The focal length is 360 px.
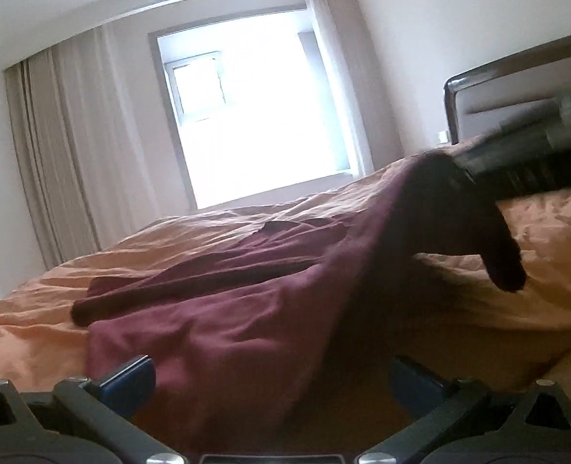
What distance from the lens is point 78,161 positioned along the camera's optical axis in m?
2.558

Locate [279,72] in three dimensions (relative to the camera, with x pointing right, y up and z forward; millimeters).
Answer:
(-55, 1640, 3481)

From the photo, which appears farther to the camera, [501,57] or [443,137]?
[443,137]

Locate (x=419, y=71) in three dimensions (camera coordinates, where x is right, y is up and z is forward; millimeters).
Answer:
(988, 1208, 2386)

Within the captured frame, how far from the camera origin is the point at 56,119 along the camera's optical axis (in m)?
2.467

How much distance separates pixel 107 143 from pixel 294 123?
180.7 centimetres

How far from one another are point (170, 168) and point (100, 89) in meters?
0.932

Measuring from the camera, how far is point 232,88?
343.3 cm

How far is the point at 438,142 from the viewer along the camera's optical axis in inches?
97.28

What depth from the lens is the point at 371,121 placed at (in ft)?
9.645

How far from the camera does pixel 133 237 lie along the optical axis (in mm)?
855

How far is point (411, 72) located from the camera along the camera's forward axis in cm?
249.6

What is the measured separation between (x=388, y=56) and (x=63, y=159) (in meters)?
2.790

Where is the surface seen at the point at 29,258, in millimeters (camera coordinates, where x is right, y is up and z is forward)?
(-1966, -152, 2281)

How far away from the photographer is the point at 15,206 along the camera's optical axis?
7.324 ft

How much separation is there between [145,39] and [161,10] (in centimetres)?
31.0

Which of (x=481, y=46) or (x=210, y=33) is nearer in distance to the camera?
(x=481, y=46)

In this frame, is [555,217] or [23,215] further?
[23,215]

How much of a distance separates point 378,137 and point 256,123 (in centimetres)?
121.5

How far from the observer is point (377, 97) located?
293.4 cm

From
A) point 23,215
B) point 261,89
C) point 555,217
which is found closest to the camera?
point 555,217

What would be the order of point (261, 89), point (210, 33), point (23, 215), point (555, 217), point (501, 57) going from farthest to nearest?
1. point (261, 89)
2. point (210, 33)
3. point (23, 215)
4. point (501, 57)
5. point (555, 217)

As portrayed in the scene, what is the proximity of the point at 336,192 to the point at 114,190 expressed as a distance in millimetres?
2186
